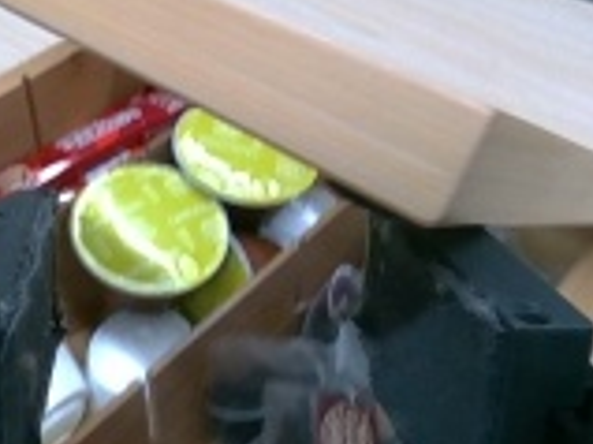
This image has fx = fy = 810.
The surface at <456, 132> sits 3.0 in from the camera.
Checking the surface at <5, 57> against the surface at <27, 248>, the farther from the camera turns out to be the surface at <5, 57>.
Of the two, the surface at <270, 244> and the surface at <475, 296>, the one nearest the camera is the surface at <475, 296>.
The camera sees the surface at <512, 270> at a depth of 3.3 in.
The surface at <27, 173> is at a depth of 11.7 in.
